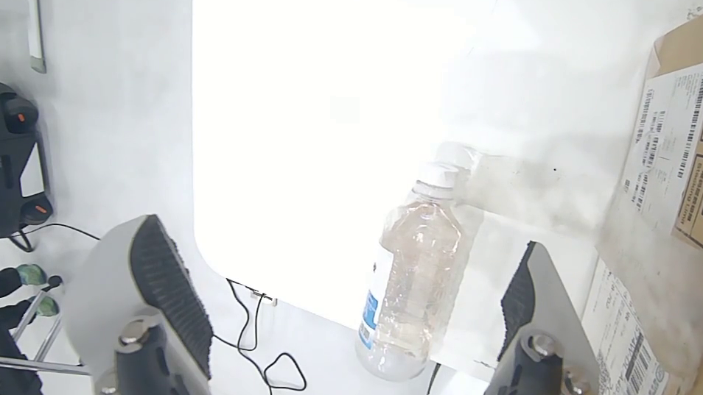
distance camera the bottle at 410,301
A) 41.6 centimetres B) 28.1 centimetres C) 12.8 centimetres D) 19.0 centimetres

B) 28.1 centimetres

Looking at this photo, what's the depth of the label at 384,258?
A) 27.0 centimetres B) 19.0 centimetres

A) 27.0 centimetres

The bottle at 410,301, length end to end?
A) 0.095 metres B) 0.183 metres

B) 0.183 metres

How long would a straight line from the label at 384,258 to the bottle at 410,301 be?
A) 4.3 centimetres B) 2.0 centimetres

A) 4.3 centimetres

